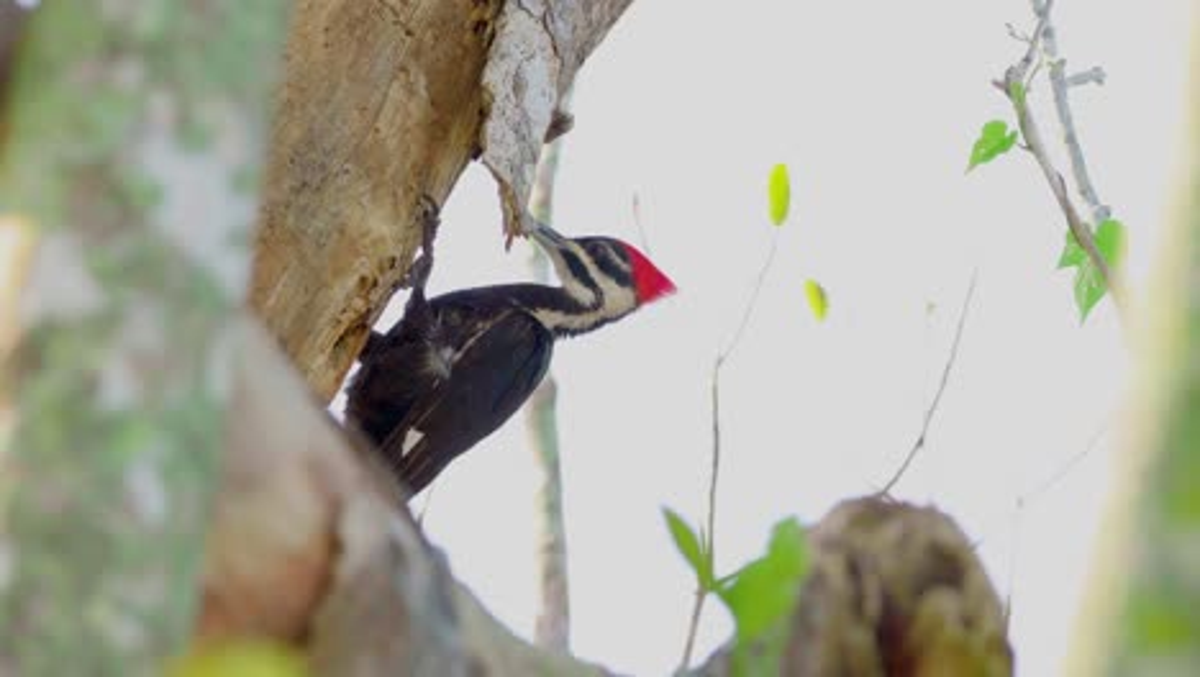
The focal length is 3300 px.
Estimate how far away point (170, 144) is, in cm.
196.5
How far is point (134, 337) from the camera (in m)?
1.945
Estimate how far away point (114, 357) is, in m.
1.942
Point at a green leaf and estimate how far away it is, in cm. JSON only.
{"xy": [767, 583], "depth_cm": 218.1}
